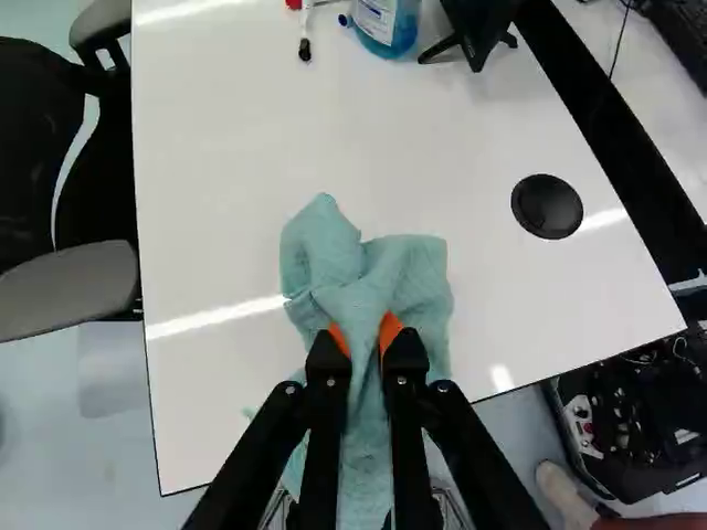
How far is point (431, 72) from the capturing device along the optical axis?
38.4 cm

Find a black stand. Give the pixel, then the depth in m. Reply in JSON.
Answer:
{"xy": [475, 33], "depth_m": 0.308}

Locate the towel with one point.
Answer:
(333, 260)

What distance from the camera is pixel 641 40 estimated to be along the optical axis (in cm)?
39.3

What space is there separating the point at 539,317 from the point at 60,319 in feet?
1.752

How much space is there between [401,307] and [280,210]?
0.229m

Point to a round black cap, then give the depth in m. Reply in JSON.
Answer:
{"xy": [547, 205], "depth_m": 0.327}

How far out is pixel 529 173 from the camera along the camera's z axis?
34.1cm

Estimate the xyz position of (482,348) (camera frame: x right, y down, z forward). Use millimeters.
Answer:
(129, 79, 288)

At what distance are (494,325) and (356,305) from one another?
21.2 cm

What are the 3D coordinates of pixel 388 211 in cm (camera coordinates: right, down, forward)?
(3.1, -8.0, 33.0)

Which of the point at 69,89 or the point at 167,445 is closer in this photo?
the point at 167,445

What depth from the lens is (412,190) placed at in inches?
13.25

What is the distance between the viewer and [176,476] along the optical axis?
0.835 feet

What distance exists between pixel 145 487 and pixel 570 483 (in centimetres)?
147.8

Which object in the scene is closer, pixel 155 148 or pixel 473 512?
pixel 473 512

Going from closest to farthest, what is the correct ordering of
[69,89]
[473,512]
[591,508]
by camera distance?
[473,512], [69,89], [591,508]

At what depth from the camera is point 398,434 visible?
0.326 feet

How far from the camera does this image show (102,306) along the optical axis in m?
0.292

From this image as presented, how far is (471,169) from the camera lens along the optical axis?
34.3 centimetres

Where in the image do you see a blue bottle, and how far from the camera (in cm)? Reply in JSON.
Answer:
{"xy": [387, 24], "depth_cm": 34.3}
